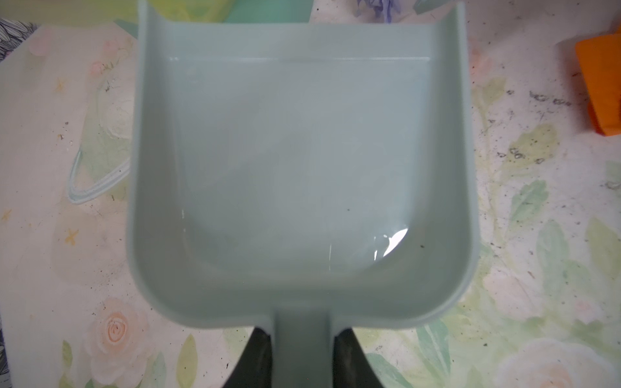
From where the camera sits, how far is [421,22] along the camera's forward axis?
0.23 meters

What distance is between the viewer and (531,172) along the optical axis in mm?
197

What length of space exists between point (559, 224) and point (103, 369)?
490mm

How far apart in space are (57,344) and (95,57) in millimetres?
371

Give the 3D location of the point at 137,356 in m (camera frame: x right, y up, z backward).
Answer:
(-0.200, -0.176, -0.252)

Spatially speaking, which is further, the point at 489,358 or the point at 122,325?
the point at 122,325

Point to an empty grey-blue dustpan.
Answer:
[303,168]

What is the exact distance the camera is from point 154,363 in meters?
0.25

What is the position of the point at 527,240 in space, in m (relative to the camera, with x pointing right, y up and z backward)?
(0.184, -0.037, -0.194)

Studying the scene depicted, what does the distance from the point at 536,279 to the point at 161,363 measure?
0.38m

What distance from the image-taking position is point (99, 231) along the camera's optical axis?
27.7cm

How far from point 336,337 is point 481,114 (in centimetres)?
22.9

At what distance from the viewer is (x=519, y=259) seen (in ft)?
0.64

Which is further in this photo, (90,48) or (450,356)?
(90,48)

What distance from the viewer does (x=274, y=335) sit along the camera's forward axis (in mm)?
77

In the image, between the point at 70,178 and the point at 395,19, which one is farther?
the point at 70,178

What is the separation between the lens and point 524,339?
0.621 ft

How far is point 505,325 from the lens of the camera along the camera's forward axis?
19.2 cm
